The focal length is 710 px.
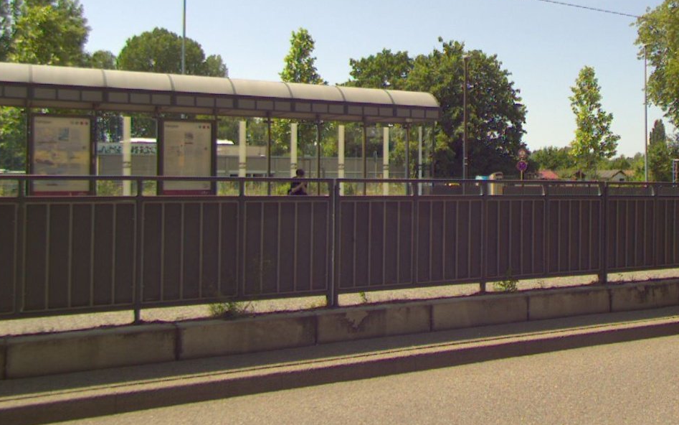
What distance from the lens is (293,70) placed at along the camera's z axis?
121 ft

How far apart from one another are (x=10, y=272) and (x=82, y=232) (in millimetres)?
458

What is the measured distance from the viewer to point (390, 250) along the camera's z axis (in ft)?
18.8

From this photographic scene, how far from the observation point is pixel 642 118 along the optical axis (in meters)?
44.2

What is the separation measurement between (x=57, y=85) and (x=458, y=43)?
61.3m

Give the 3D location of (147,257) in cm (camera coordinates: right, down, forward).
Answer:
(-128, 28, 493)

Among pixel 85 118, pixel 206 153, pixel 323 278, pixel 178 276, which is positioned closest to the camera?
pixel 178 276

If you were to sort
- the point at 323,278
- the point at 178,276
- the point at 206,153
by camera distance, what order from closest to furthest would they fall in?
the point at 178,276
the point at 323,278
the point at 206,153

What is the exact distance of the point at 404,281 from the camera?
5.85 meters

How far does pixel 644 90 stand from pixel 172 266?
5447 centimetres

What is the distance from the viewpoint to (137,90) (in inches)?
607

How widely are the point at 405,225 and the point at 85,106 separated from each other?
12.9 meters

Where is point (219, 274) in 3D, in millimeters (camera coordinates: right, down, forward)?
(-843, 418, 5208)

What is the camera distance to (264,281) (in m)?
5.24

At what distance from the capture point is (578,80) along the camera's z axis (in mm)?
44080

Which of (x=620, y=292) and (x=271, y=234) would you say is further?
(x=620, y=292)

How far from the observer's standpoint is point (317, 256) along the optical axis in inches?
214

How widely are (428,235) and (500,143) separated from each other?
65.3 meters

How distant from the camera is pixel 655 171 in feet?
162

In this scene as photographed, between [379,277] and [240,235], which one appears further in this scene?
[379,277]

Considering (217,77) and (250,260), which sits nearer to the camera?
(250,260)

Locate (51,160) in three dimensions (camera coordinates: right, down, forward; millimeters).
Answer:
(-6378, -1145, 16495)

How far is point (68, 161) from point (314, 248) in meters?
12.6
